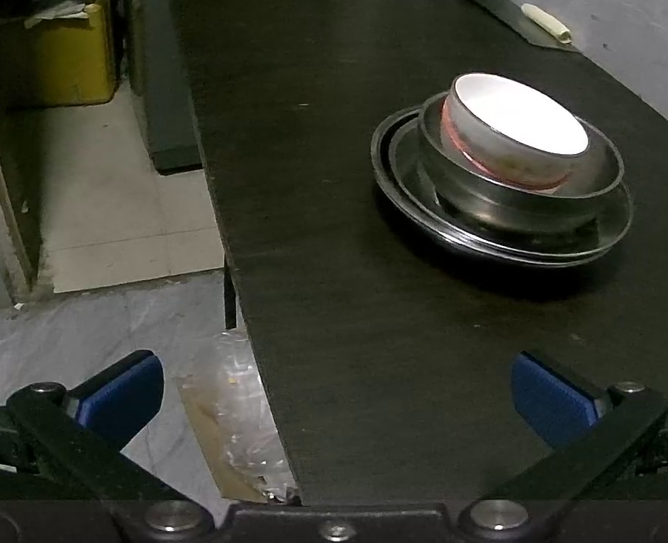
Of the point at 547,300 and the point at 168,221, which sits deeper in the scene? The point at 168,221
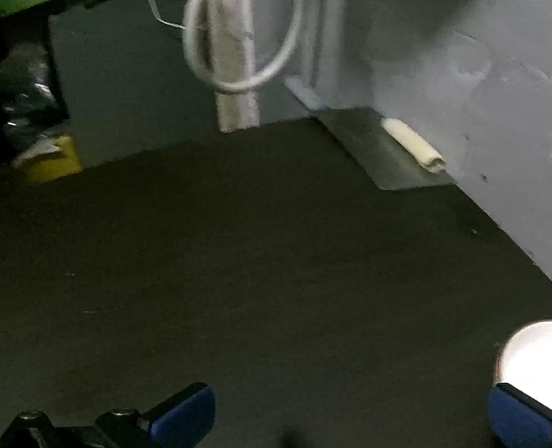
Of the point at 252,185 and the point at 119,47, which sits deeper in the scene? The point at 119,47
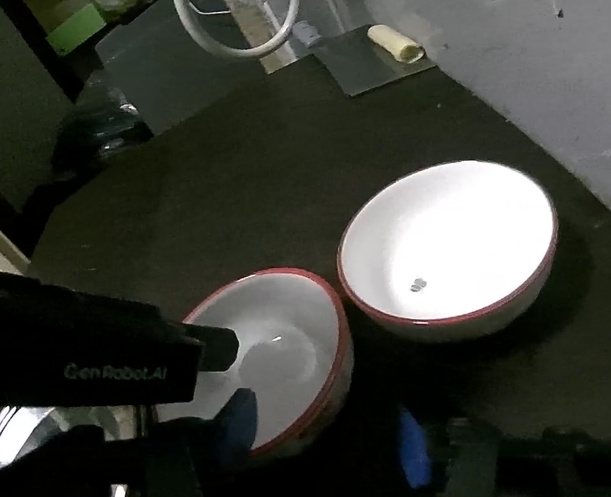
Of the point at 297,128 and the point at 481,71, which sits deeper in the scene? The point at 297,128
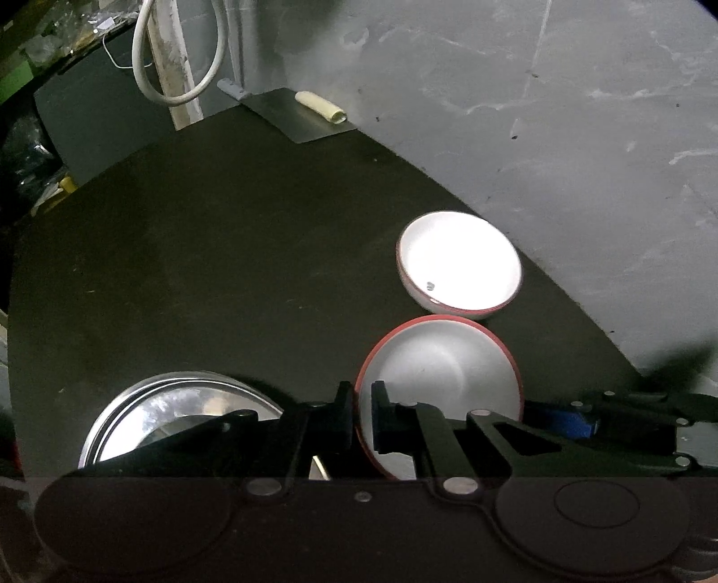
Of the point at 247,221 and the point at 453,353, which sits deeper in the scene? The point at 247,221
